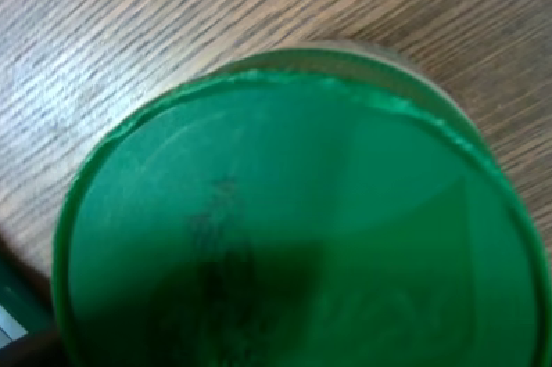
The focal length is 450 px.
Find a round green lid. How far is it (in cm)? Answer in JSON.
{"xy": [297, 226], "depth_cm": 6.5}
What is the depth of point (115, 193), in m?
0.066
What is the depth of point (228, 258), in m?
0.067
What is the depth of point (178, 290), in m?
0.068
